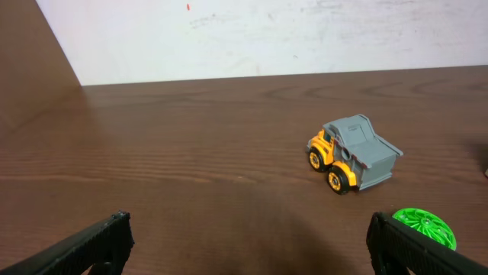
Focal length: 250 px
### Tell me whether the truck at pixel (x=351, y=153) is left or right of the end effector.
Right

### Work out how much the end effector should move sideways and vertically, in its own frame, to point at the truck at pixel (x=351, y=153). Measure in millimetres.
Right 115 mm / down 60 mm

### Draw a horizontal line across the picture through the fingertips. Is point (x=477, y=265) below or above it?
Below

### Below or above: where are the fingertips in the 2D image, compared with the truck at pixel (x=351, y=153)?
Below

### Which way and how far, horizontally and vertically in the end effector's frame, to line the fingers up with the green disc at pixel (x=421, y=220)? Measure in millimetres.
Right 167 mm / down 100 mm

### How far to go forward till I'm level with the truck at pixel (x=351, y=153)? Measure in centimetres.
16.1 cm

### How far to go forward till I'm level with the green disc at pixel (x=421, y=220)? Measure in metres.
0.104 m

